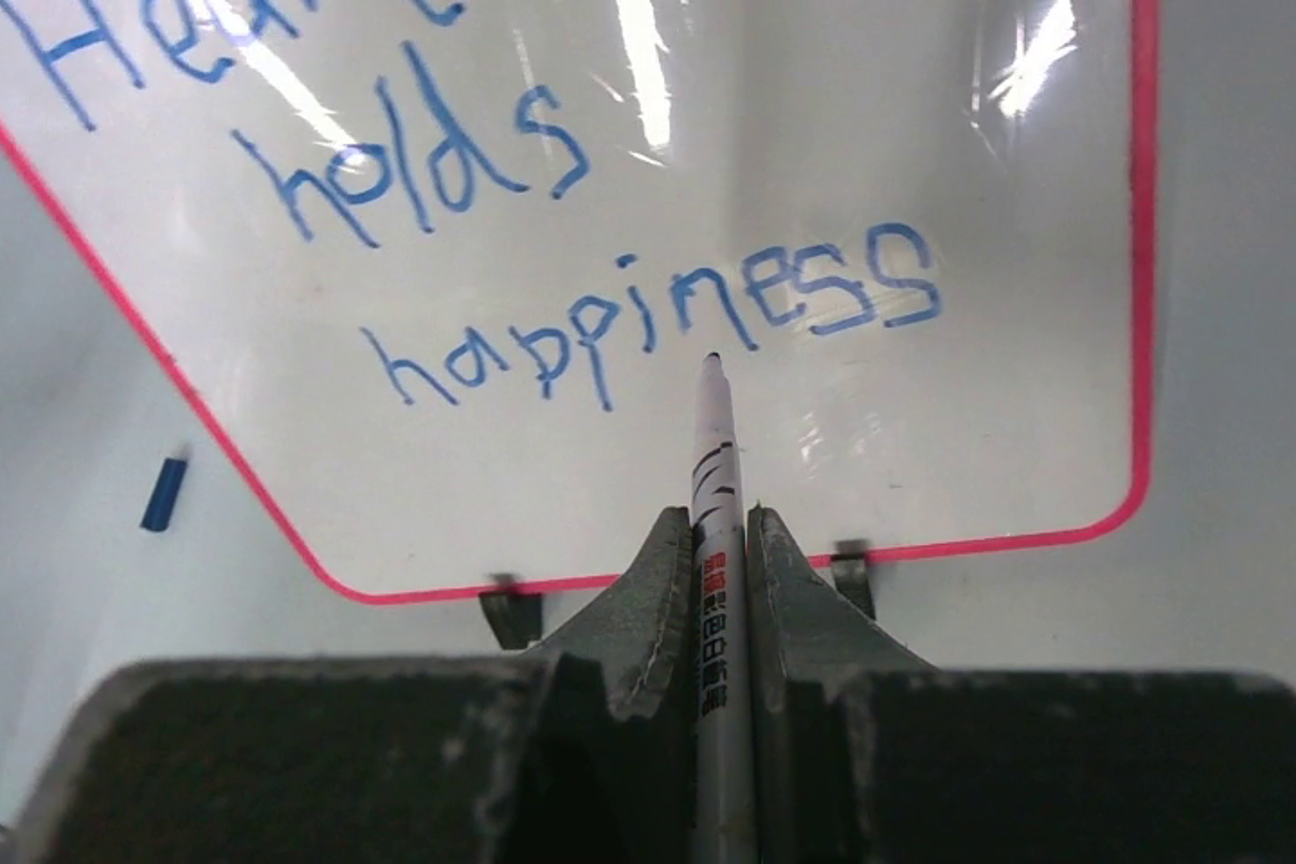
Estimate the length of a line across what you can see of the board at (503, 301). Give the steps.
Physical size ≈ 35.5 cm
Edges: (116, 301), (1152, 301)
Apparent size = 1152 - 116 = 1036 px
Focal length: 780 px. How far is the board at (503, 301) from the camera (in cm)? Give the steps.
Distance = focal length · physical size / apparent size = 780 · 35.5 / 1036 = 26.7 cm
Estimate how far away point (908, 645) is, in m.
0.308
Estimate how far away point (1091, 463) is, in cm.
25.8
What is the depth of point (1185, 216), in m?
0.311
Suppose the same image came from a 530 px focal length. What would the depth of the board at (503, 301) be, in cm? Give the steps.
Distance = focal length · physical size / apparent size = 530 · 35.5 / 1036 = 18.2 cm
